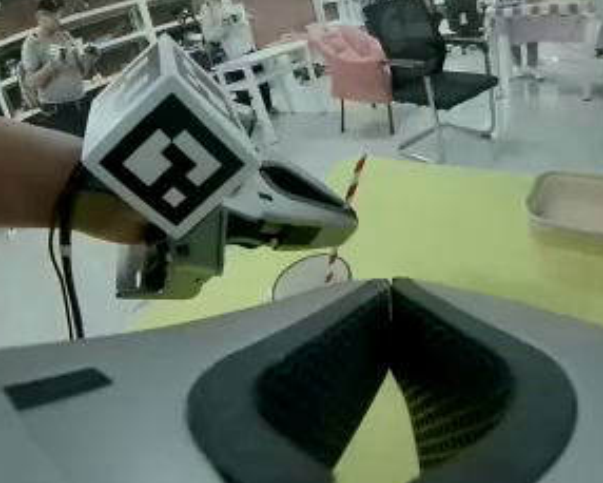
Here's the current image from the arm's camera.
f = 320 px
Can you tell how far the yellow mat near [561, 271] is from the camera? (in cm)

29.9

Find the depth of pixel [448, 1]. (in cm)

315.8

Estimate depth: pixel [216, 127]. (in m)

0.144

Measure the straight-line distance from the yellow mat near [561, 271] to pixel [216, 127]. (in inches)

14.9

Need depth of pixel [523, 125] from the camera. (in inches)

66.4

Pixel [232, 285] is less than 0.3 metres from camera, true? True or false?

false

